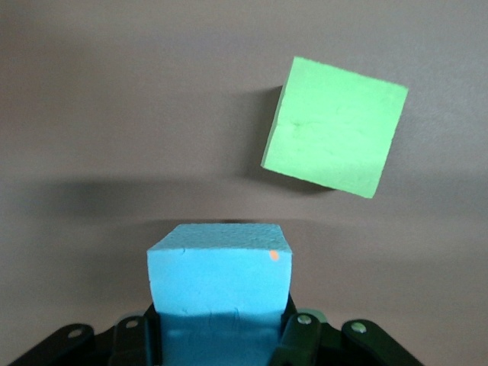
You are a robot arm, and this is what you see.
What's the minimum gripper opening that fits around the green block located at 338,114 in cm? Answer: 6.1
